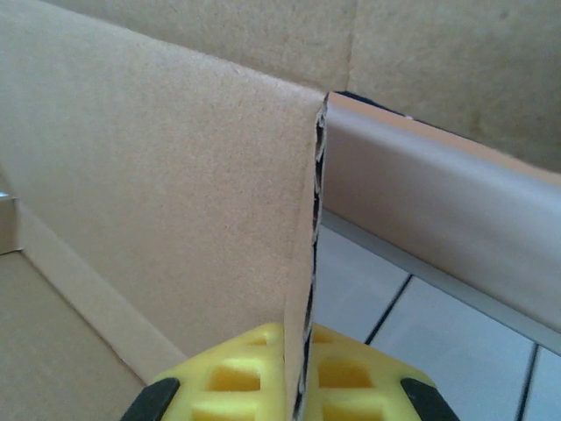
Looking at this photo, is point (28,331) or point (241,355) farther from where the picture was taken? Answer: point (28,331)
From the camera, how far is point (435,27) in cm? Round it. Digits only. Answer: 24
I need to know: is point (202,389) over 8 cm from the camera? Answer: no
